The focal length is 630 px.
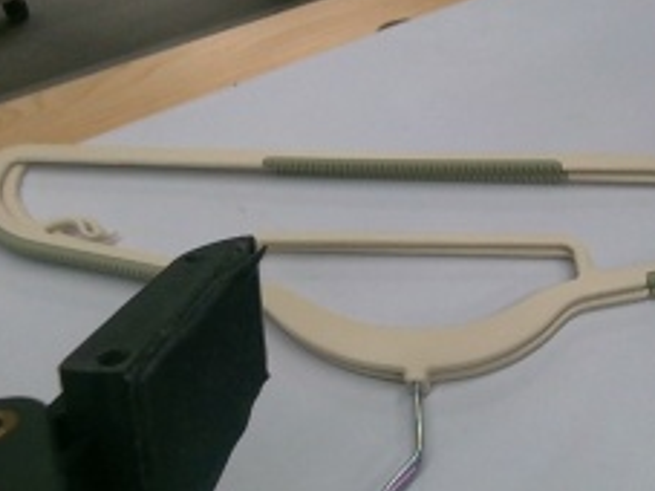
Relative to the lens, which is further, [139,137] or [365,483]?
[139,137]

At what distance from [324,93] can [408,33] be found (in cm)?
8.8

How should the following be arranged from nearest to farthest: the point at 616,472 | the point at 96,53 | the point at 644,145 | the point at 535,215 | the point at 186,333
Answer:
the point at 186,333 → the point at 616,472 → the point at 535,215 → the point at 644,145 → the point at 96,53

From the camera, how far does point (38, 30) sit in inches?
66.28

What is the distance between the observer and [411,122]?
0.347 meters

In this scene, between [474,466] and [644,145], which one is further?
[644,145]

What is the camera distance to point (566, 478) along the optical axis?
0.207 m

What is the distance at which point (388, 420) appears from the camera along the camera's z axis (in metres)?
0.228

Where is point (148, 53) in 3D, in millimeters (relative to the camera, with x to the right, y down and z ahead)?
(-422, -464, 1596)

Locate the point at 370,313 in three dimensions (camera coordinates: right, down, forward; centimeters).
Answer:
(1.9, 2.8, 26.2)

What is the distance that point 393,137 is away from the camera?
0.340 m

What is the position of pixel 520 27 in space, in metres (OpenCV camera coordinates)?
(0.133, -0.151, 0.415)

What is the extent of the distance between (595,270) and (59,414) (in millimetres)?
239

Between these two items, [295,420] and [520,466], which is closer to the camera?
[520,466]

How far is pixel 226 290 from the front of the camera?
0.289 ft

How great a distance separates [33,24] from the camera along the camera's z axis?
1.707 metres

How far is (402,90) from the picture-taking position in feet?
1.212

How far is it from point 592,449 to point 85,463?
19.2cm

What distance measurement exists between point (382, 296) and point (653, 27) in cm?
30.5

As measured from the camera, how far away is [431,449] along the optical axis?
21.9 centimetres

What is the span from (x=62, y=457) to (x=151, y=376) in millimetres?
11

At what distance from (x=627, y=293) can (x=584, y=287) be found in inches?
0.76

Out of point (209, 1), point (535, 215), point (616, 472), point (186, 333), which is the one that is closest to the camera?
point (186, 333)
